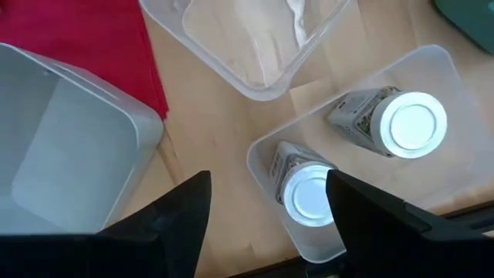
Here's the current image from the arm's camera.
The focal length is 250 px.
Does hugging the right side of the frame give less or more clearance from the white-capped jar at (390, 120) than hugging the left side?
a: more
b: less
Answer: b: less
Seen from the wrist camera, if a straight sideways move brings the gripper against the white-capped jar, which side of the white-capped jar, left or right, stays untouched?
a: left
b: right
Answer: b: right
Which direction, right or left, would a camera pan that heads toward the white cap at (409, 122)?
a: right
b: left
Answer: a: right
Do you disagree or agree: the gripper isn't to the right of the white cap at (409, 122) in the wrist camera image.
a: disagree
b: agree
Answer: b: agree
